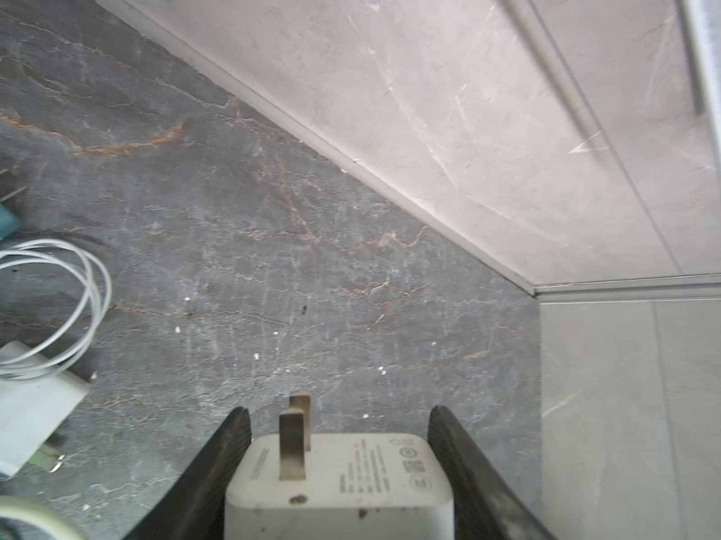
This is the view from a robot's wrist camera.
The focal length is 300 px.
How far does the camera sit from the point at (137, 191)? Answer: 231 mm
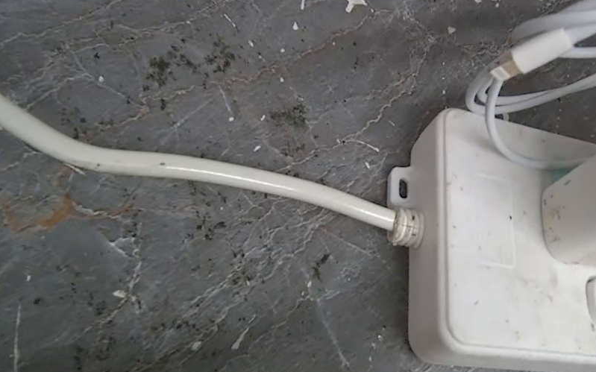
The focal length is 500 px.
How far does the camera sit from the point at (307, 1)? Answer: 212 mm
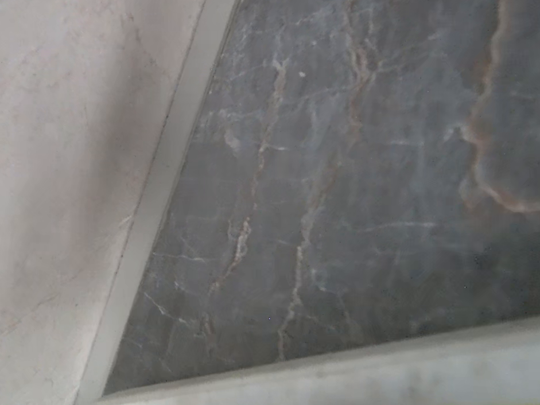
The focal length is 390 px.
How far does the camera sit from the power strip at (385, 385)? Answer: 105 mm
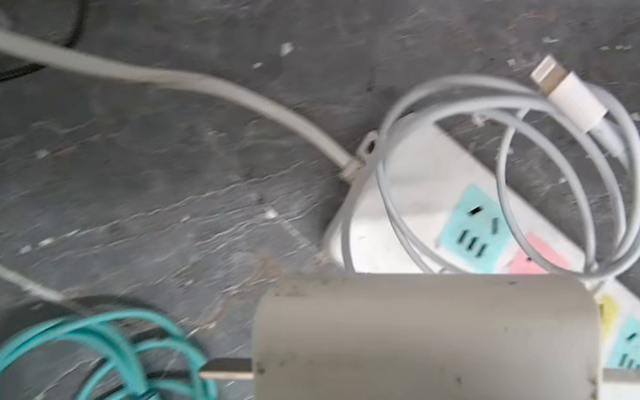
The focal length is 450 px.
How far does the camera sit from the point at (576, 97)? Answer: 121 mm
